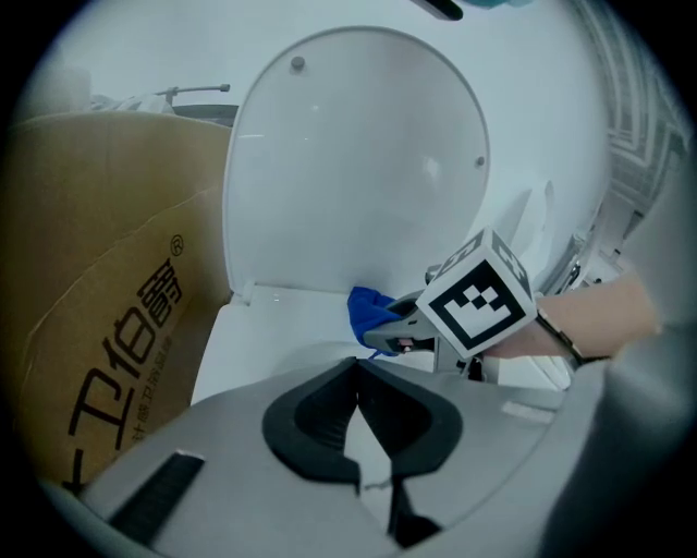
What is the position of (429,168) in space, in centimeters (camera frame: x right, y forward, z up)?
(10.9, 19.0, 15.0)

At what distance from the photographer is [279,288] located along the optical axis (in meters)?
0.248

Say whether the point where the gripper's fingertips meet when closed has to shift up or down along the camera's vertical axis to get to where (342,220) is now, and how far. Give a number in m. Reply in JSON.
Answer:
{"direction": "up", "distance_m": 0.129}

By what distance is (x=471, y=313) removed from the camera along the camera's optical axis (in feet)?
0.324

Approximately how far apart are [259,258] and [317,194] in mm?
120

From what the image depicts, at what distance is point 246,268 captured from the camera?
0.220 m

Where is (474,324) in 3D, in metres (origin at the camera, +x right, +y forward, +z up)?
(0.088, 0.099, -0.033)

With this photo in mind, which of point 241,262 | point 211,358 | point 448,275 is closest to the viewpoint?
point 448,275

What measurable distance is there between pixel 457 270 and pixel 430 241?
177mm

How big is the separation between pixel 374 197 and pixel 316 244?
0.101m

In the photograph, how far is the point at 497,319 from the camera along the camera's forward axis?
88 millimetres

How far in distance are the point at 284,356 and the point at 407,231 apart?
0.249 meters

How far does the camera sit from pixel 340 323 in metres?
0.255

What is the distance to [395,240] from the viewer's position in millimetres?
244

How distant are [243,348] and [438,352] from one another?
0.216 m

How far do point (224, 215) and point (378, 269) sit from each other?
0.235 metres

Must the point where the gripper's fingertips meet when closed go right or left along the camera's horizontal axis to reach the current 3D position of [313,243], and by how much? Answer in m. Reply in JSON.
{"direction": "left", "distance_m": 0.059}

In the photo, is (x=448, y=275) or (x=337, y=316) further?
(x=337, y=316)

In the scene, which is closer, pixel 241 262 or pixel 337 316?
pixel 241 262

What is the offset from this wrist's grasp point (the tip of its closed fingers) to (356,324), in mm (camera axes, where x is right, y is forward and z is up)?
(1, 108, -10)

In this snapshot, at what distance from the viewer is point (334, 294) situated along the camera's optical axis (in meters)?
0.280

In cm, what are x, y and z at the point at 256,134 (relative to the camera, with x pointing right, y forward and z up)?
(-10.0, 12.9, 15.3)

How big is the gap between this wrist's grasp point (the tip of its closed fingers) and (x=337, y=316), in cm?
15.2

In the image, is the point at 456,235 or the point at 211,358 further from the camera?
the point at 456,235

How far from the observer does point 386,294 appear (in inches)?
12.22

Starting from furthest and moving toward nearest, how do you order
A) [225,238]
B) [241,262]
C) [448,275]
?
1. [241,262]
2. [225,238]
3. [448,275]

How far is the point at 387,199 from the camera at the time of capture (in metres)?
0.207
